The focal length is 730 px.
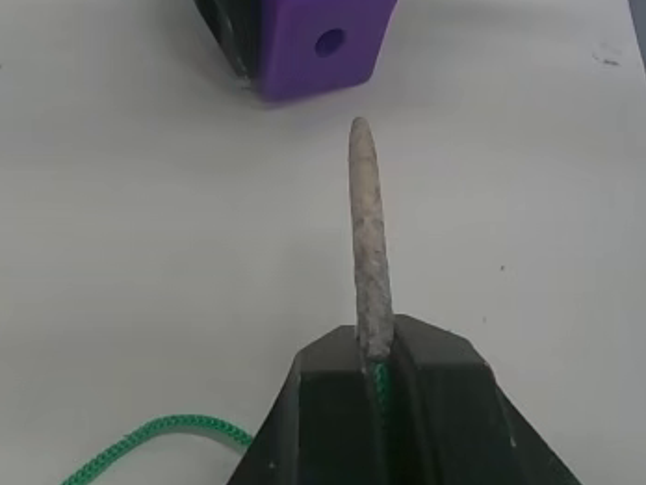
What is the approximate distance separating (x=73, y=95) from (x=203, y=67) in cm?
3.2

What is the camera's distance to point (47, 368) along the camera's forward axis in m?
0.132

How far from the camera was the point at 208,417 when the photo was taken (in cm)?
13.0

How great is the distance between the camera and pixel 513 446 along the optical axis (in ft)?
0.225

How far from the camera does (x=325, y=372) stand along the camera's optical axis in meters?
0.078

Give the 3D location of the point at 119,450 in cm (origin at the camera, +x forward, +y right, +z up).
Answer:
(12.5, -3.5, -3.6)

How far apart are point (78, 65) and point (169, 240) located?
0.057 metres

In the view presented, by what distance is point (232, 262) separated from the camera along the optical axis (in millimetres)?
152

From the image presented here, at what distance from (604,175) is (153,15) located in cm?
12.1

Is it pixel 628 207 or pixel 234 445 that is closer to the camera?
pixel 234 445

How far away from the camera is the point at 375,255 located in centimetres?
10.8

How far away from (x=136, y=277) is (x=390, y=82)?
3.30 inches

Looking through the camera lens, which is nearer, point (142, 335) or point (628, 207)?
point (142, 335)

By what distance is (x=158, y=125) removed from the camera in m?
0.172

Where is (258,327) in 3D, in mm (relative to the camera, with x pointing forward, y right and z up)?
(144, -13, -17)

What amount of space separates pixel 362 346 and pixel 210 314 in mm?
61

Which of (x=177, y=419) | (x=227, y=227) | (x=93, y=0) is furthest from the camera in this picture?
(x=93, y=0)

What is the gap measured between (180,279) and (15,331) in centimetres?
3.3

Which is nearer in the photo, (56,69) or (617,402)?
(617,402)

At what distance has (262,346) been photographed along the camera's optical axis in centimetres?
14.2

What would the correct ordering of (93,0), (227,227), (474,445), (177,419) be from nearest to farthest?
(474,445)
(177,419)
(227,227)
(93,0)

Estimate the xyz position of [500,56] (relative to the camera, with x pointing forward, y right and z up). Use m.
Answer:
(0.200, 0.048, 0.050)

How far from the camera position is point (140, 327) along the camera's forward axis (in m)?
0.140
